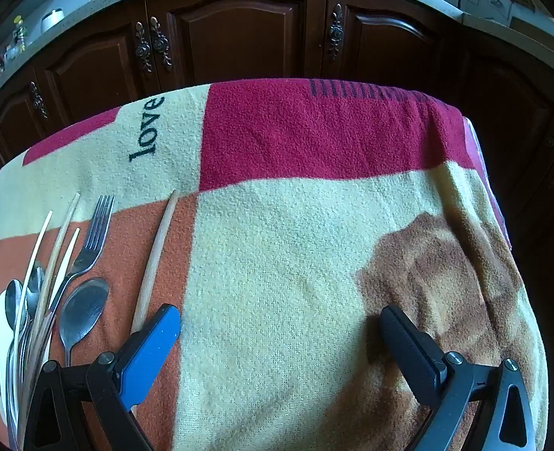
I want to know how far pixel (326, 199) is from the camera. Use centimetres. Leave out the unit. 14.8
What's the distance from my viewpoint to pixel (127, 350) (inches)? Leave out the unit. 2.6
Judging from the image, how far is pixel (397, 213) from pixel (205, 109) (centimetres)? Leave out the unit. 15.7
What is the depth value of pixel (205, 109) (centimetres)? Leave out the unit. 15.8
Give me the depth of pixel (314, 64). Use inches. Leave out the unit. 18.6
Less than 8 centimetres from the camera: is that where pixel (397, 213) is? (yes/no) No.
